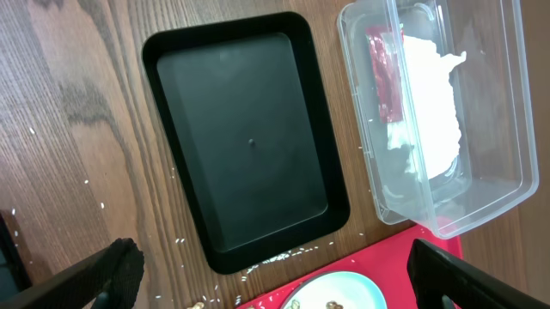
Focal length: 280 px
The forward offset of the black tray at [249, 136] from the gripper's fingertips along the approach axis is 25.4 centimeters.
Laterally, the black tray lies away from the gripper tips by 3.2 centimeters to the left.
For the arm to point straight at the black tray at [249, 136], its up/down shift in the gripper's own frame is 6.1 centimeters down.
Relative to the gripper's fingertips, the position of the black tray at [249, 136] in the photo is higher.
